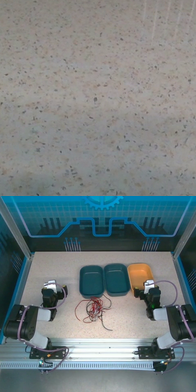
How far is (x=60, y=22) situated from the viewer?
35.7 cm

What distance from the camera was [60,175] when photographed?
196 mm

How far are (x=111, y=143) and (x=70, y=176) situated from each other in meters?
0.04

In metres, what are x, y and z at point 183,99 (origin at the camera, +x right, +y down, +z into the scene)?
(0.077, 0.001, 0.253)

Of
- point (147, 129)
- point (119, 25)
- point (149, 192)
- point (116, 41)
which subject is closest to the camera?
point (149, 192)

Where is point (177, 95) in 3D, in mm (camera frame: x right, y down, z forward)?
(73, -2, 256)

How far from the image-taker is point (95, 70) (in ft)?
0.93

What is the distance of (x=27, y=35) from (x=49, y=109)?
4.90 inches

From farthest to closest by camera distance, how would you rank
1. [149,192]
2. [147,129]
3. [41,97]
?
[41,97] → [147,129] → [149,192]

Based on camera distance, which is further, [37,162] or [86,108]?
[86,108]

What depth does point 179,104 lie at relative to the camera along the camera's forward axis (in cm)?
24.8

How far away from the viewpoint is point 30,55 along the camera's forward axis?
0.30 metres

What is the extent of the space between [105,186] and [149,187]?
0.096 ft

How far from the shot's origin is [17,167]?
0.20 meters

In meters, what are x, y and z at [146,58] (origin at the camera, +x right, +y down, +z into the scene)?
(0.052, -0.042, 0.301)

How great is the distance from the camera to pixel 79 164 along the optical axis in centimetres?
20.2

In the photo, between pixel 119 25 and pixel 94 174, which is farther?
pixel 119 25

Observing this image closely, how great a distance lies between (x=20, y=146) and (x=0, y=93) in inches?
2.68

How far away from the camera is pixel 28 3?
395mm

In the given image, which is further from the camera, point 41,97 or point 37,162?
point 41,97

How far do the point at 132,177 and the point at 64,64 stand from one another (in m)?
0.14

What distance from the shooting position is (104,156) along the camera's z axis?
0.680ft

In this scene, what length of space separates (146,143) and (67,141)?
0.06 meters
